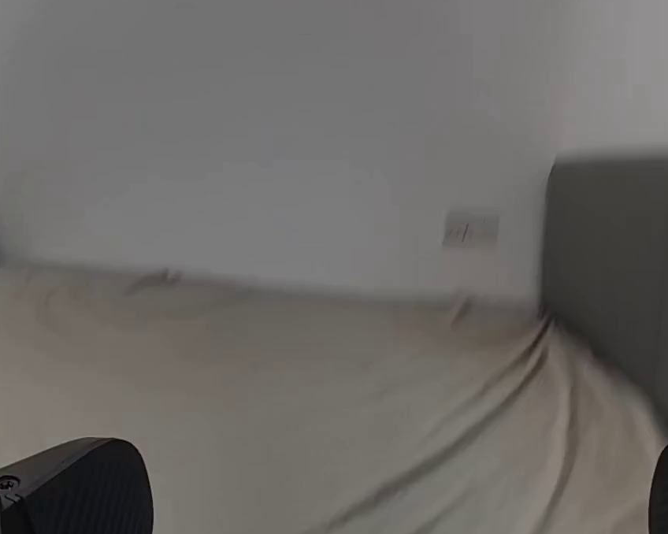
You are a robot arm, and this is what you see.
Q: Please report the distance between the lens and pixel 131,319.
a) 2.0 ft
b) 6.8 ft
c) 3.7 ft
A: c
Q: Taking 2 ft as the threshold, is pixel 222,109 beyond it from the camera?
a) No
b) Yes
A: b
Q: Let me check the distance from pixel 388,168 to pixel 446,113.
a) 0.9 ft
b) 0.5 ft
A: a
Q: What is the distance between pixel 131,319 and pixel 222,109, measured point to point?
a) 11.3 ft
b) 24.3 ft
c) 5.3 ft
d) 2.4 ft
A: d
